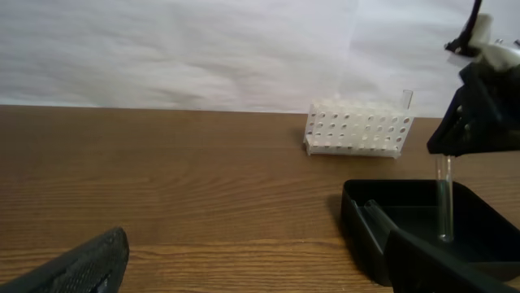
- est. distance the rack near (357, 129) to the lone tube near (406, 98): 28.8 cm
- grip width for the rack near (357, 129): 9.9 cm
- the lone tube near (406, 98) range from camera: 66.4 cm
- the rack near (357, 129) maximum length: 19.0 cm
